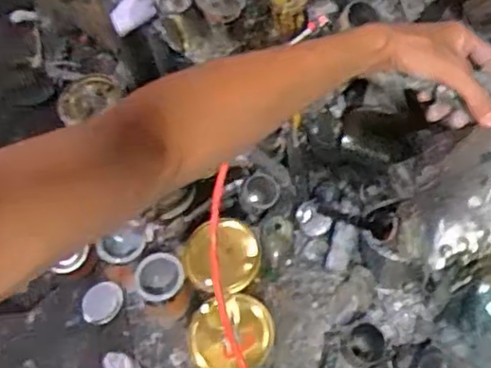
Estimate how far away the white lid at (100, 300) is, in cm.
150.7
